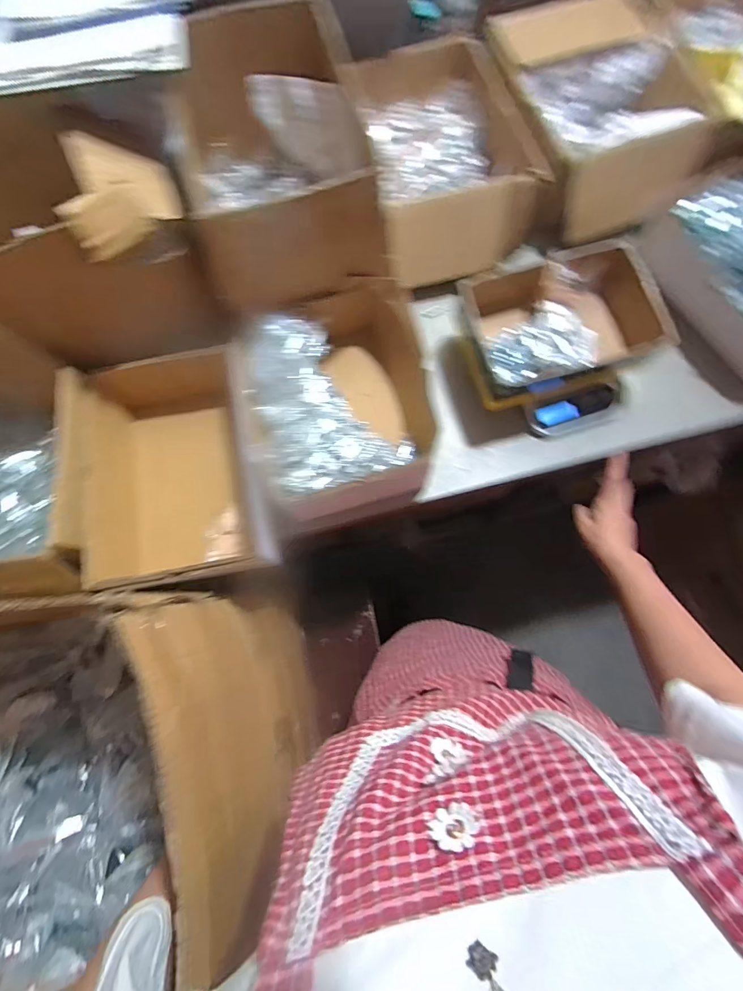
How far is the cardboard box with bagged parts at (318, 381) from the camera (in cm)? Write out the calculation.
Edge pixels: (308, 303), (369, 517)
Real size ≈ 33.4 cm
Size in pixels = √((369 - 308)² + (517 - 303)²) = 223 px
Focal length ≈ 410 px
Distance from the camera = focal length × real size / size in pixels = 410 × 33.4 / 223 = 61.4 cm
